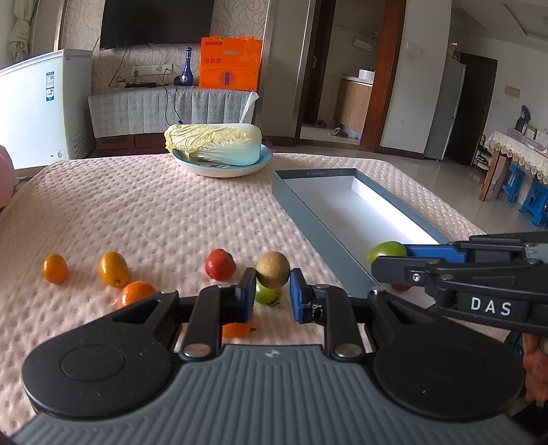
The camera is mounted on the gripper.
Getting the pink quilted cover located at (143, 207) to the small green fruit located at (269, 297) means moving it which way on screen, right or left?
right
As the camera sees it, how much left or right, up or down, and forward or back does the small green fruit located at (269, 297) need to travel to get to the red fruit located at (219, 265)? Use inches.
left by 1.9 inches, up by 1.0 inches and forward by 0.7 inches
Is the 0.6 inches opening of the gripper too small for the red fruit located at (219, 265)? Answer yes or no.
yes
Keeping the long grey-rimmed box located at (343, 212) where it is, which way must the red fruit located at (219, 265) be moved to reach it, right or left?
right
